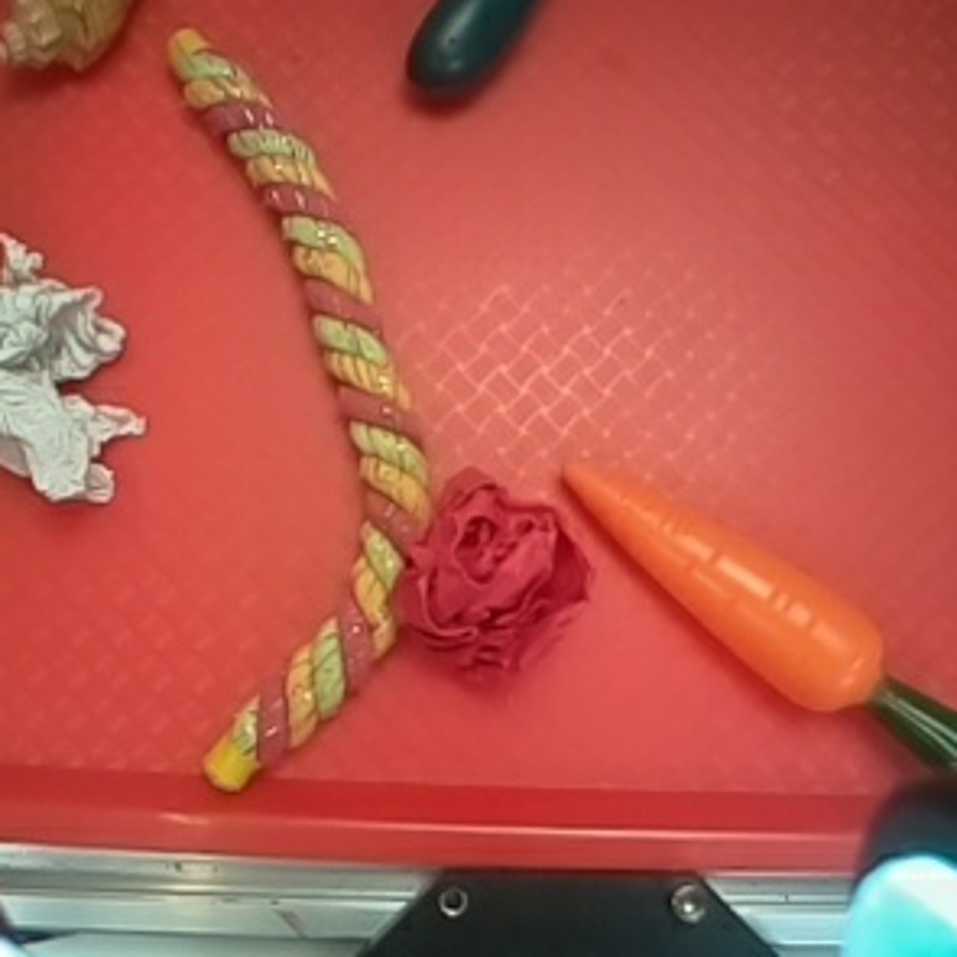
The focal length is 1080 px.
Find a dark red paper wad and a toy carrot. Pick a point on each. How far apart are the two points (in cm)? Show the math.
Dark red paper wad: at (488, 569), depth ≈ 24.2 cm
Toy carrot: at (757, 611), depth ≈ 26.1 cm
Difference across the image ≈ 6.7 cm
Depth difference = 26.1 − 24.2 = 1.9 cm
Total distance = √(difference across the image² + depth difference²) = √(6.7² + 1.9²) = 7.0 cm
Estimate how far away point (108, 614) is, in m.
0.280
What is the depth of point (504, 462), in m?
0.286
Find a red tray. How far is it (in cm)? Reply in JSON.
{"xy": [841, 167], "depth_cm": 29.8}
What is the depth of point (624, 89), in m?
0.301
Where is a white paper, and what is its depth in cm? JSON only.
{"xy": [8, 368], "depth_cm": 25.6}
